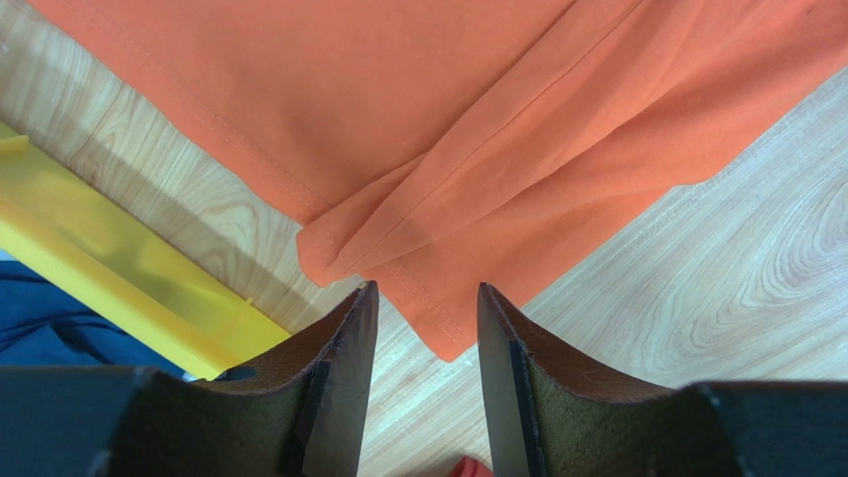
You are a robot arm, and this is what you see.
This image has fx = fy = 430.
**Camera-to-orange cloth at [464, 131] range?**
181 mm

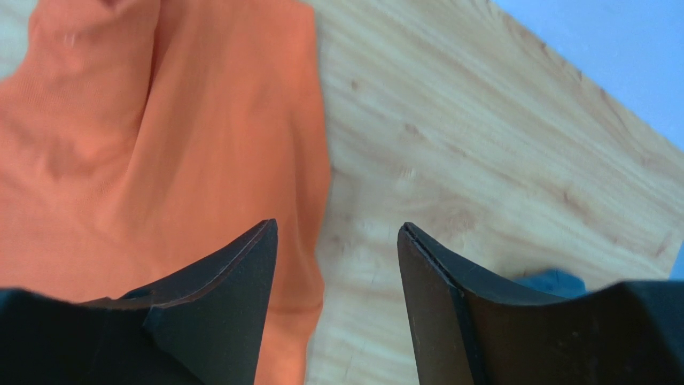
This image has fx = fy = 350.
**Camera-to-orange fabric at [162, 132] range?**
168 mm

